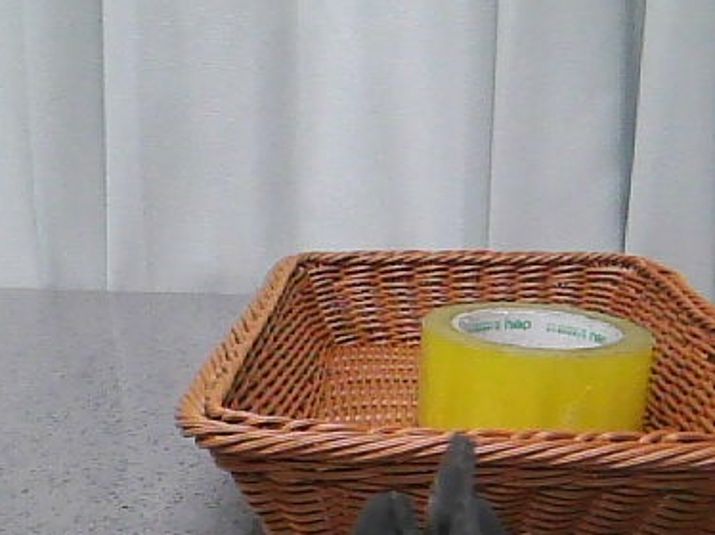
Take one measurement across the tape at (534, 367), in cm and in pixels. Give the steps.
Physical size ≈ 10.7 cm
Edges: (419, 364), (652, 369)
Size in pixels = √((652 − 419)² + (369 − 364)²) = 233 px
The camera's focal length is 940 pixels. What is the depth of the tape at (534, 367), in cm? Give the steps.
Depth = focal length × physical size / size in pixels = 940 × 10.7 / 233 = 43.2 cm
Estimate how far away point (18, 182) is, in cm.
76.8
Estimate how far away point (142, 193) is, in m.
0.769
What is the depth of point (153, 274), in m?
0.791
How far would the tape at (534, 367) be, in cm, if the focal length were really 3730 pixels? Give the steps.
Depth = focal length × physical size / size in pixels = 3730 × 10.7 / 233 = 171.3 cm
